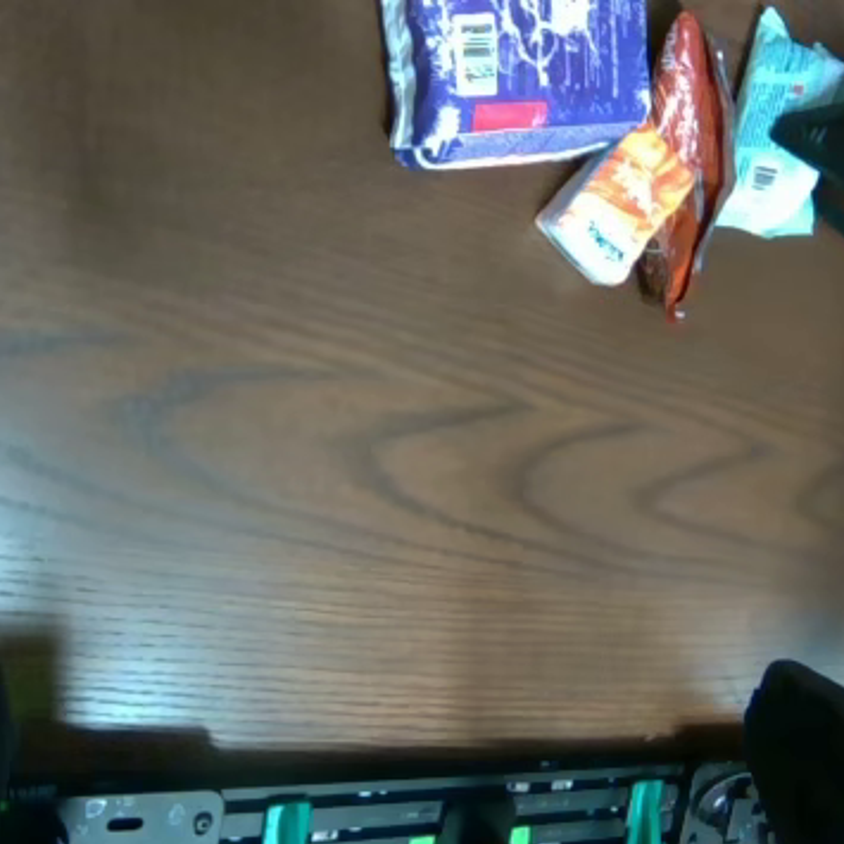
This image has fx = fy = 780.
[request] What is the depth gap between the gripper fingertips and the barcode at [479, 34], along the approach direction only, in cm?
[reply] About 30.9 cm.
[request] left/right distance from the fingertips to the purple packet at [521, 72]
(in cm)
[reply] Right: 6.6 cm.
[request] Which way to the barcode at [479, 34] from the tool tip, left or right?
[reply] Right.
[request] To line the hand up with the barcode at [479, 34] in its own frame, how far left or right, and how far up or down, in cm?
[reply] Right: 4.6 cm / up: 8.0 cm.
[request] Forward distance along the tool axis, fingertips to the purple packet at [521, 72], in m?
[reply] About 0.312 m.
